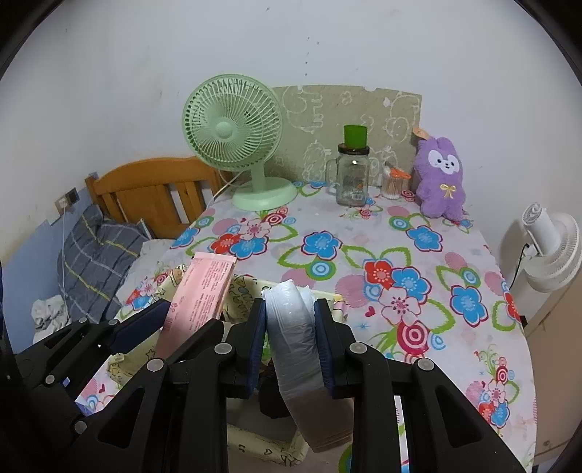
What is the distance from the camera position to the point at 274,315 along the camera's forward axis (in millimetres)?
112

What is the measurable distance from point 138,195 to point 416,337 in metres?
1.05

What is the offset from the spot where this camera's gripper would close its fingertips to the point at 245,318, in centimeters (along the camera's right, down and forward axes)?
(-5.3, 4.7, 12.9)

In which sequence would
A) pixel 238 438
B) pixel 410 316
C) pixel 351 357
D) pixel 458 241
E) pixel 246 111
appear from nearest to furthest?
pixel 351 357 < pixel 238 438 < pixel 410 316 < pixel 246 111 < pixel 458 241

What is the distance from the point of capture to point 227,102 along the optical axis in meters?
0.34

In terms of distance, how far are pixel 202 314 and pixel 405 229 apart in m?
0.42

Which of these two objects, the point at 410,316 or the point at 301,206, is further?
the point at 301,206

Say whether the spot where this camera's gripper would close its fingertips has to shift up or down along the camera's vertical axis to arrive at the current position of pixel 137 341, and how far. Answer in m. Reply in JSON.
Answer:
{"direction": "down", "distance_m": 0.022}

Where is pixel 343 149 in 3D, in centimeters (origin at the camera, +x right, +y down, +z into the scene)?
(11.6, -21.0, 43.2)

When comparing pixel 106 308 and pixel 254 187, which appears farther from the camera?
pixel 106 308

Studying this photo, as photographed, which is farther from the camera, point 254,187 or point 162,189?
point 162,189

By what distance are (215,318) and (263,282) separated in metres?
0.09

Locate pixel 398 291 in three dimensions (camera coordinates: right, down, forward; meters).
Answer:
(0.166, 0.064, 0.309)

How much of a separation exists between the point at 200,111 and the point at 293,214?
0.30 m

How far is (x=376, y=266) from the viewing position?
0.35 meters

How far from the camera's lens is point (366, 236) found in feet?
1.37

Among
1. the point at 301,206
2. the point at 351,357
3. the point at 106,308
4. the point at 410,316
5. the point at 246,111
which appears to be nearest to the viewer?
the point at 351,357

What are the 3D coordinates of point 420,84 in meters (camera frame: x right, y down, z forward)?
(0.332, -0.415, 0.376)

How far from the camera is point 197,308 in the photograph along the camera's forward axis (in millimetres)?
138

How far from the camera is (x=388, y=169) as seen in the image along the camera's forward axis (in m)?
0.50

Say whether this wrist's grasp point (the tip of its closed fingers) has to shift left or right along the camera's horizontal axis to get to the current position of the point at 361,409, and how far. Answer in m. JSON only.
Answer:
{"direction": "right", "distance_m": 0.020}

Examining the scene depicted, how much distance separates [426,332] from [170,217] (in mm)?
939

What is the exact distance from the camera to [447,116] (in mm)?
403

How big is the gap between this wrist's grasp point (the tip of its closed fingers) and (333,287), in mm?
212

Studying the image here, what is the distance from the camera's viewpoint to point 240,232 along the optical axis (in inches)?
18.29

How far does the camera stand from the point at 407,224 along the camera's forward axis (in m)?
0.44

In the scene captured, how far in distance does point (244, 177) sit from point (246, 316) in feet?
1.77
